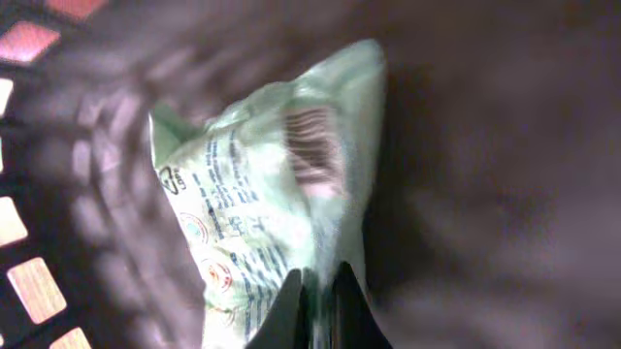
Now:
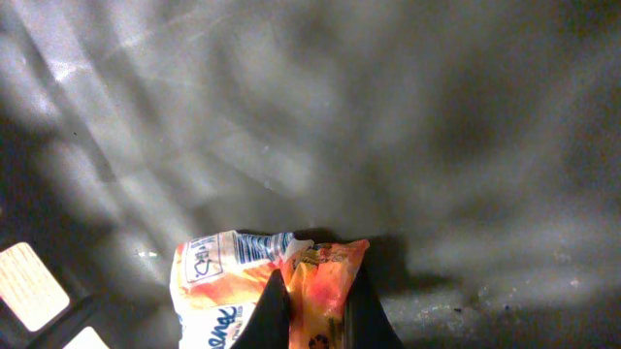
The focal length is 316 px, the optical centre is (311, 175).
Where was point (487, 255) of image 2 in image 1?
out of view
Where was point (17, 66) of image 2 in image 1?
[123, 273]
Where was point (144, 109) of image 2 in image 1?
[198, 300]
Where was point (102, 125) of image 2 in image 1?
[170, 308]
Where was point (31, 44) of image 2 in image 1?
[132, 260]
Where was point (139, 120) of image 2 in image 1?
[194, 307]
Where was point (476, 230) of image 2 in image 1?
out of view
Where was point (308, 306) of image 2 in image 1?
on the gripper
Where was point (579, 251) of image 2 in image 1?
out of view
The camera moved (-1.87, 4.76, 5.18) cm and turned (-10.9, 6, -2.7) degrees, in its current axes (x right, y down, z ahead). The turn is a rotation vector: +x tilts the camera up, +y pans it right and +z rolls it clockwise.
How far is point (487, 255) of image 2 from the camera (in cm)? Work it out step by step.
In image 1: out of view, so can't triangulate
Depth ~ 9.3 cm
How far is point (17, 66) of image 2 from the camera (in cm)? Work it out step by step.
In image 1: (123, 273)
Lens distortion: small
Corrected for the turn = (123, 273) rotated by (10.9, -6, 2.7) degrees = (80, 205)
Parallax in y = 205 - 66 = 139 px
Pixels from centre = 205 - 175 = 30 px
Depth = (focal length * move down - pixels from centre * move ahead) / parallax = (316 * 4.76 - 30 * 5.18) / 139 = (1504.16 - 155.4) / 139 = 1348.76 / 139 = 9.7 cm
